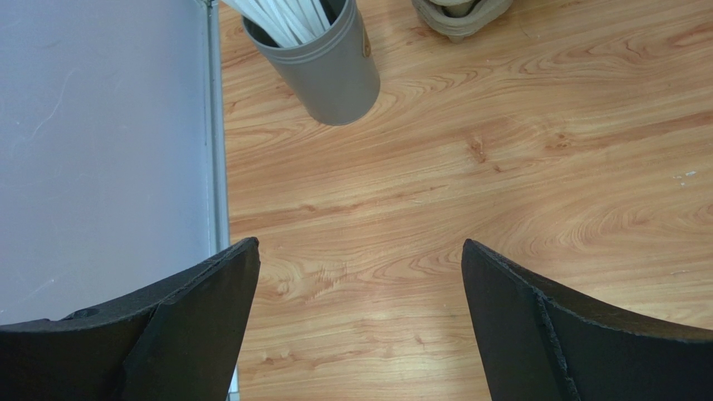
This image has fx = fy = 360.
Seen from the camera, the point at [78, 244] lies at a depth of 33.1 cm.
From the lens, the point at [549, 385] is about 8.0 cm away.
Of the point at [154, 191] and the point at [141, 311], the camera is farther from the point at [154, 191].
